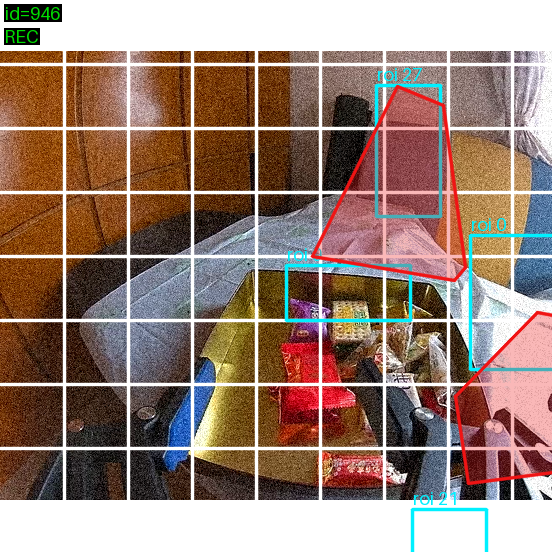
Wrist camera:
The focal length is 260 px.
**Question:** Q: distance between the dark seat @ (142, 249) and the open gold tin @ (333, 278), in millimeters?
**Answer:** ~488 mm

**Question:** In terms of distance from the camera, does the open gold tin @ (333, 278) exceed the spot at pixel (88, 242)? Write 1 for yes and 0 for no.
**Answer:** 0

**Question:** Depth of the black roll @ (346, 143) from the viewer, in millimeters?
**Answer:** ~1070 mm

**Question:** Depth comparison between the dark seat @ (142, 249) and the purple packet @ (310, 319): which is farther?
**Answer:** The dark seat

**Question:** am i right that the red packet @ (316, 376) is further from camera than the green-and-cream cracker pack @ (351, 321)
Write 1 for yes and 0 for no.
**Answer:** 0

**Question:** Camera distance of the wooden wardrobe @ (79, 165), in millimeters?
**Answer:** ~526 mm

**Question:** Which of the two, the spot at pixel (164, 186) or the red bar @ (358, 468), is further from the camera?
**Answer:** The spot at pixel (164, 186)

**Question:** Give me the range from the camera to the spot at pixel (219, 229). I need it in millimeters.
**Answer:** ~684 mm

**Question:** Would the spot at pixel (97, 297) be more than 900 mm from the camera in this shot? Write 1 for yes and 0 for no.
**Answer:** 0

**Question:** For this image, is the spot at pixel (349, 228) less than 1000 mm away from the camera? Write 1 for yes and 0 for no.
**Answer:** 1

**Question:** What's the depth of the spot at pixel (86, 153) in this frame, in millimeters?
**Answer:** ~531 mm

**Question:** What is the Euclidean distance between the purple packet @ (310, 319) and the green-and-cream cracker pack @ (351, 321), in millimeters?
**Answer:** ~53 mm

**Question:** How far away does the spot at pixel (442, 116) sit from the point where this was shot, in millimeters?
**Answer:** ~881 mm

